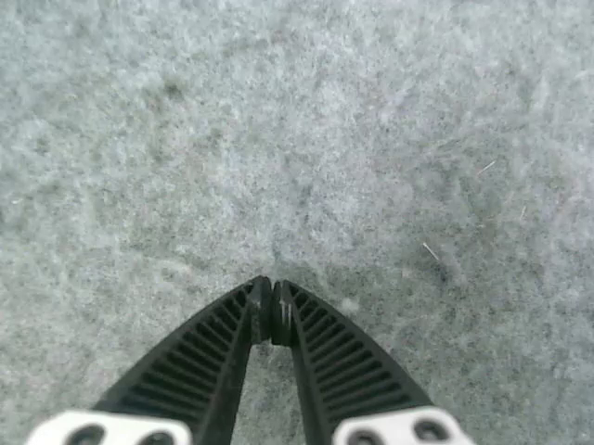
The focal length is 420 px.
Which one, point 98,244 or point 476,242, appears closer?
point 98,244

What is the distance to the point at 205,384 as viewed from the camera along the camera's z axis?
8.7cm

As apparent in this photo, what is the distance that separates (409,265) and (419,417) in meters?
0.07

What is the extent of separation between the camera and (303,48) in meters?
0.14

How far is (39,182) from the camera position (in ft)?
0.40

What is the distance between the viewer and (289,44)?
0.453ft

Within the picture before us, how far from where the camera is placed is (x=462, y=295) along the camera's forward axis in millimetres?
144

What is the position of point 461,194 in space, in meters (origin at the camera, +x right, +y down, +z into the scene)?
(0.054, -0.010, 0.146)

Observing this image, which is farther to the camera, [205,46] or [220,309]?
[205,46]

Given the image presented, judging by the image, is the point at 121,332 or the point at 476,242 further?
the point at 476,242

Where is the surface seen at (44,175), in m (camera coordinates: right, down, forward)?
(-0.077, -0.014, 0.123)

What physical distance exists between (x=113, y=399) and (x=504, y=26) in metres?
0.17

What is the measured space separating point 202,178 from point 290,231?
32mm

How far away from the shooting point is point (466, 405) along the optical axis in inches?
5.61

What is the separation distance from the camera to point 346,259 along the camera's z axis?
0.14 m

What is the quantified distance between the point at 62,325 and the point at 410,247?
4.33 inches

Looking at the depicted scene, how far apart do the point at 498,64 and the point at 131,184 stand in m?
0.13

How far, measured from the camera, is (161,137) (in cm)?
13.0

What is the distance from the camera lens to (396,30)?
144mm

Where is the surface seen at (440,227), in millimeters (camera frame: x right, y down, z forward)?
(46, 2, 144)
